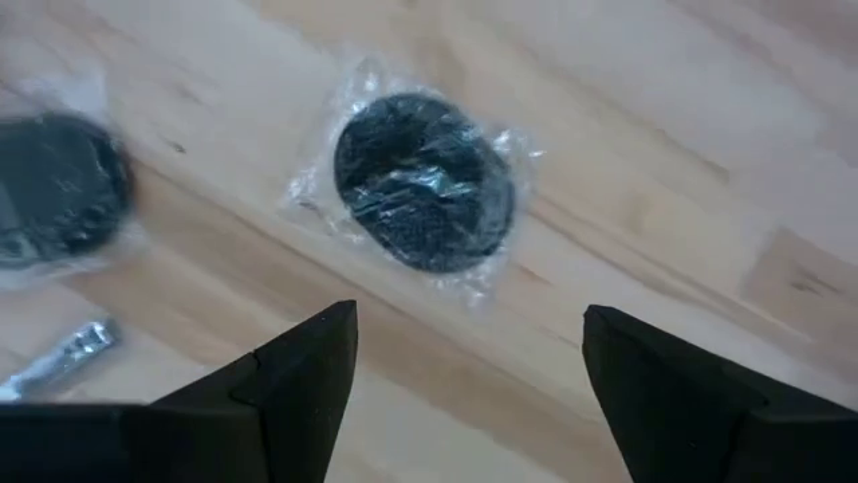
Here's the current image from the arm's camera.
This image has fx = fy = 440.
How far should I advance the hand so its fingertips are level with the silver nail clipper? Round it.
=> 9 cm.
Q: lateral offset of the silver nail clipper from the end effector's fingertips. Round it.
=> 18 cm left.
In the wrist cam view, is the silver nail clipper up or down from where the gripper points, and by how much? Round it.
=> 7 cm down.
